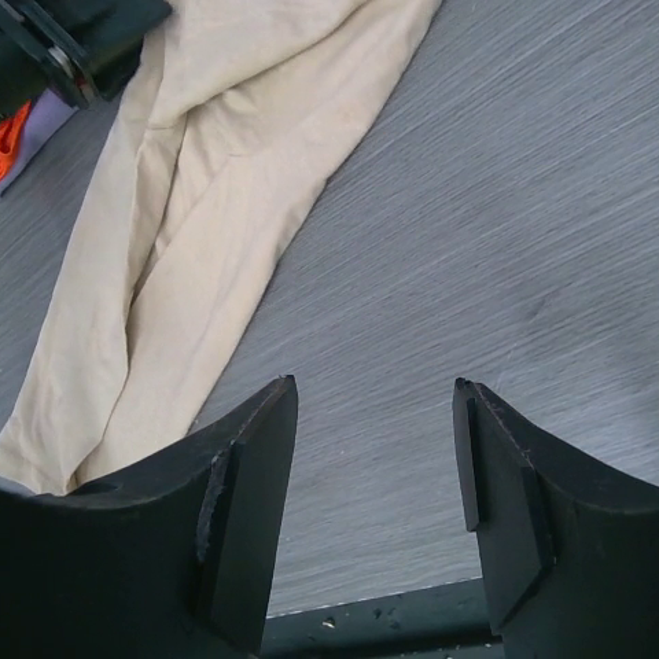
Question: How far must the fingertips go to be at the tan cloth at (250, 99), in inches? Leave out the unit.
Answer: 12.8

